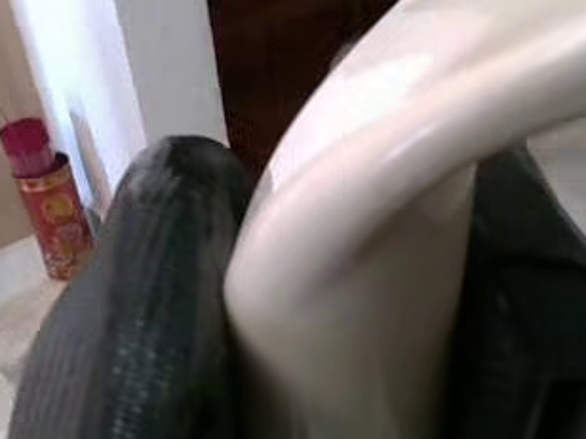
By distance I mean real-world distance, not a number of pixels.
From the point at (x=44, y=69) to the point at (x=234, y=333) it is 132.3 cm.
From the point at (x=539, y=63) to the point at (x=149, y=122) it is 102.6 cm.
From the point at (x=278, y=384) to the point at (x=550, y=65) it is 3.9 cm.
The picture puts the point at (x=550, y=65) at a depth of 7.4 cm.
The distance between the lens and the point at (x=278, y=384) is 6.6 cm.
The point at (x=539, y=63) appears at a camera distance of 7.5 cm.
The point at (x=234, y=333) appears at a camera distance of 6.5 cm.
